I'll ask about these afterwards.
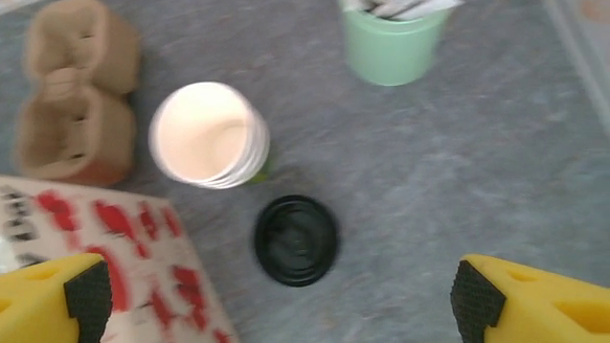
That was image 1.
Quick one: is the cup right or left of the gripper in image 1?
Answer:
Left.
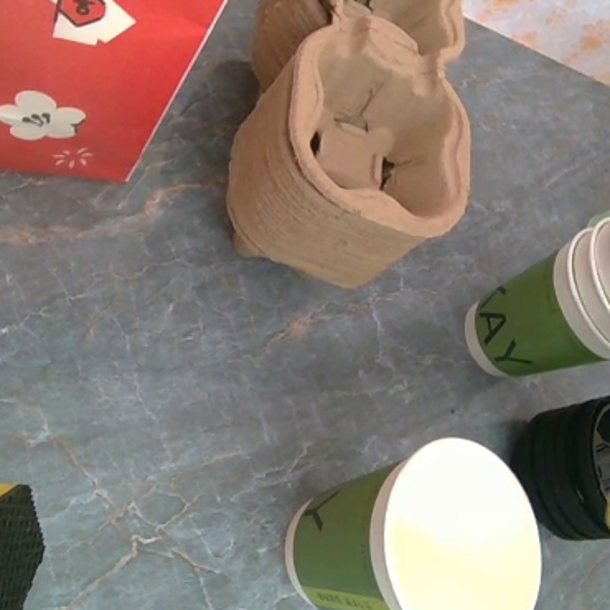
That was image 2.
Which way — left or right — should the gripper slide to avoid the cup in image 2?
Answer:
Left.
